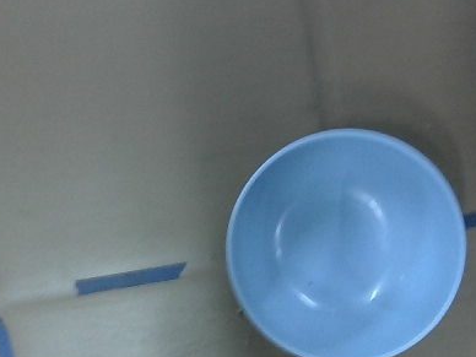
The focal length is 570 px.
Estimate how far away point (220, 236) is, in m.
0.377
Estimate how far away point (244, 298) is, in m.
0.323
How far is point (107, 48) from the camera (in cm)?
36.1
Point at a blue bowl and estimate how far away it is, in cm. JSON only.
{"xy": [346, 236], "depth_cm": 36.7}
